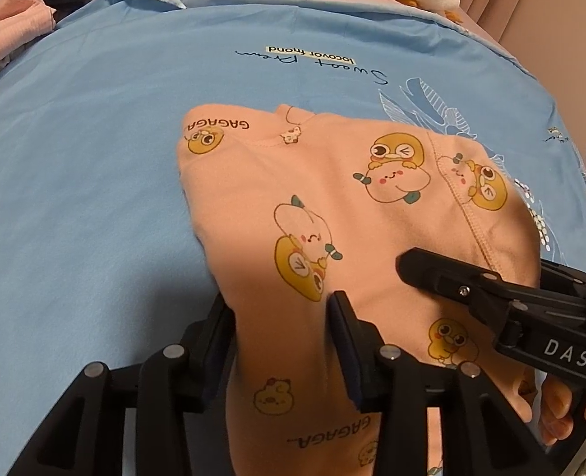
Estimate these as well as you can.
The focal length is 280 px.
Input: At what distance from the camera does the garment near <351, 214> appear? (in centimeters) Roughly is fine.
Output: about 14cm
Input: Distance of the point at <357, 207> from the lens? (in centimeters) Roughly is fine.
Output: about 14cm
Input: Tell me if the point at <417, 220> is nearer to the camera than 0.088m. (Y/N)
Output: N
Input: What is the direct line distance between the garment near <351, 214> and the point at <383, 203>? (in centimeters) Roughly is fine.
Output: about 2cm
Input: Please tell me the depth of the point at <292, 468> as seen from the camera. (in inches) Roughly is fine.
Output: about 3in
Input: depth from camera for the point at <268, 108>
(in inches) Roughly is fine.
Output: about 8in
